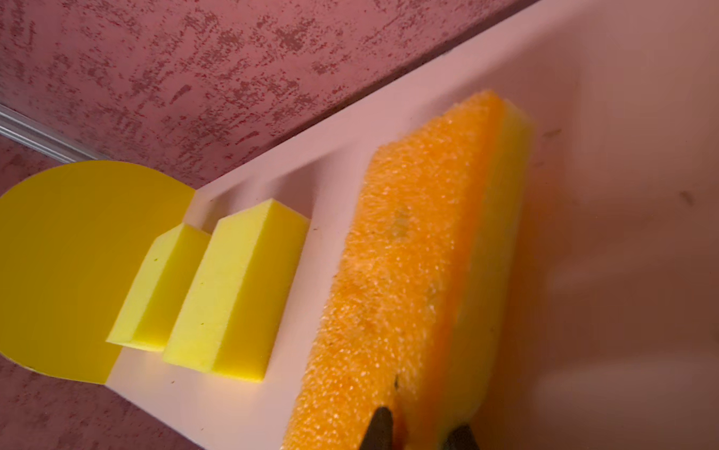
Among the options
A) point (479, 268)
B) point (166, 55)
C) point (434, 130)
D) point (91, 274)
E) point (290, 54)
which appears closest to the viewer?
point (479, 268)

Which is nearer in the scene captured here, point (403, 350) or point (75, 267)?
point (403, 350)

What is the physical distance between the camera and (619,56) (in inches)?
4.29

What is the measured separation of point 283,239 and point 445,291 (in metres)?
0.14

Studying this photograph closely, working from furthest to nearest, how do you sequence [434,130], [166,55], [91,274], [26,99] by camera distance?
[26,99] > [166,55] > [91,274] > [434,130]

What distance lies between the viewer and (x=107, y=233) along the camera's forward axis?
15.65 inches

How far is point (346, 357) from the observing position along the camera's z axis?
11.0 centimetres

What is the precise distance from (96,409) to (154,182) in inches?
19.24

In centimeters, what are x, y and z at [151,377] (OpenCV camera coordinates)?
(-15.4, 10.8, 29.9)

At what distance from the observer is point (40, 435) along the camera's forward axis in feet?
2.13

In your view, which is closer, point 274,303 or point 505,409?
point 505,409

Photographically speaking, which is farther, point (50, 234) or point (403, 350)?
point (50, 234)

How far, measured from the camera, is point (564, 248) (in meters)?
0.10

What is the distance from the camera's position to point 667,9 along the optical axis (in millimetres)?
102

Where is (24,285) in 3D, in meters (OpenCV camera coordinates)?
(-0.284, 0.049, 0.357)

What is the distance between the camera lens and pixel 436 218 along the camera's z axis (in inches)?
3.90

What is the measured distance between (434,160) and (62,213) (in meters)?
0.40

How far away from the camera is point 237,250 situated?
212mm

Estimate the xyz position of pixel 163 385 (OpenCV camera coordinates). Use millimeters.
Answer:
(-135, 106, 277)

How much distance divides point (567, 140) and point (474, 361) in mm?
76

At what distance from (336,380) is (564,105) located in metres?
0.12

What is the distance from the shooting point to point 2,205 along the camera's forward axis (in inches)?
14.00

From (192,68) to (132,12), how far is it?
0.07m
